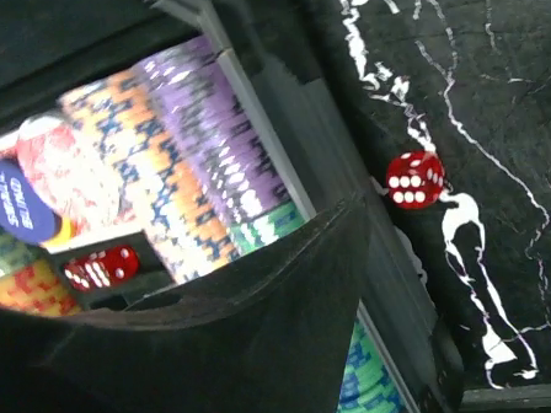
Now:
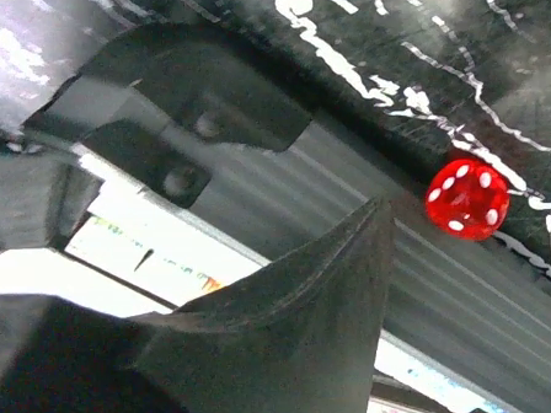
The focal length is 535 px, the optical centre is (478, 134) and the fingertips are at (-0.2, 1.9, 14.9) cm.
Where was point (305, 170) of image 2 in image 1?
[311, 103]
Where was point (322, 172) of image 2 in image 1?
[319, 111]
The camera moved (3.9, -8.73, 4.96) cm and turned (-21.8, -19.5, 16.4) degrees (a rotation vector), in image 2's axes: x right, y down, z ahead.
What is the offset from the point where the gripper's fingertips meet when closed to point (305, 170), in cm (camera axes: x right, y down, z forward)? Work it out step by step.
Match in image 1: (311, 103)
Lens distortion: small
Without the rotation = (311, 103) rotated by (21.8, 19.5, -16.4) degrees = (460, -82)
Parallax in y = -82 - 170 = -252 px
Pixels from centre = -82 - 134 = -216 px
Depth = (focal length * move down - pixels from centre * move ahead) / parallax = (535 * (-8.73) - (-216) * 4.96) / (-252) = (-4670.55 - (-1071.36)) / (-252) = -3599.19 / (-252) = 14.3 cm
Right of the camera = (x - centre x) * depth / focal length = (305 - 478) * 14.3 / 535 = -4.6 cm
Down from the camera = (y - centre y) * depth / focal length = (170 - 134) * 14.3 / 535 = 1.0 cm
Offset = (right, down, depth) - fingertips = (-4.6, 1.0, 14.3) - (-0.2, 1.9, 14.9) = (-4.4, -0.9, -0.6) cm
Between the fingers? maybe
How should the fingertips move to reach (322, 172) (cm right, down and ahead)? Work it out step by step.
Match in image 1: (319, 111)
Lens distortion: small
Without the rotation = (319, 111) rotated by (21.8, 19.5, -16.4) degrees = (470, -77)
Parallax in y = -77 - 172 = -249 px
Pixels from centre = -77 - 134 = -211 px
Depth = (focal length * move down - pixels from centre * move ahead) / parallax = (535 * (-8.73) - (-211) * 4.96) / (-249) = (-4670.55 - (-1046.56)) / (-249) = -3623.99 / (-249) = 14.6 cm
Right of the camera = (x - centre x) * depth / focal length = (322 - 478) * 14.6 / 535 = -4.3 cm
Down from the camera = (y - centre y) * depth / focal length = (172 - 134) * 14.6 / 535 = 1.0 cm
Offset = (right, down, depth) - fingertips = (-4.3, 1.0, 14.6) - (-0.2, 1.9, 14.9) = (-4.1, -0.9, -0.3) cm
Between the fingers? maybe
